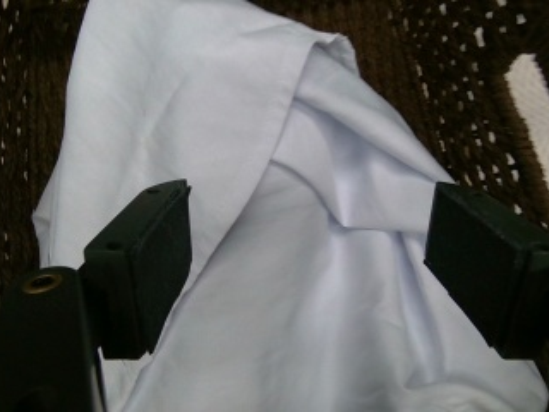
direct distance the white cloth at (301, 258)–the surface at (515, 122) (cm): 11.6
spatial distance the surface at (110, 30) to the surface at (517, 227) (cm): 17.9
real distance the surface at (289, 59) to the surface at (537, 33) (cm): 10.0
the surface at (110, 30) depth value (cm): 17.1
